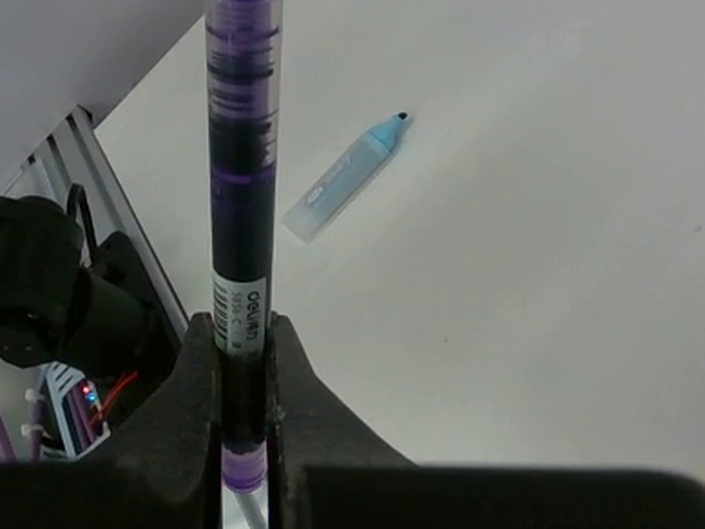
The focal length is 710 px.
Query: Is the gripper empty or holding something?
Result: It is holding something between its fingers.
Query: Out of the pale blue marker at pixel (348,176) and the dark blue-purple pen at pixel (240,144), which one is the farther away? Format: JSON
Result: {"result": "pale blue marker"}
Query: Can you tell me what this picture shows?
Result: A black robot gripper holds a purple pen with a barcode label above a white surface where a light blue marker lies, with some dark equipment and wires at the left.
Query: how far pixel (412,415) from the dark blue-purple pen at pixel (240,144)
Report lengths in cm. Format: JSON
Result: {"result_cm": 29.4}
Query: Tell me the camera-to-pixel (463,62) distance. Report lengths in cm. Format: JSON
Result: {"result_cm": 45.3}
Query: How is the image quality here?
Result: Slightly soft and dimly lit
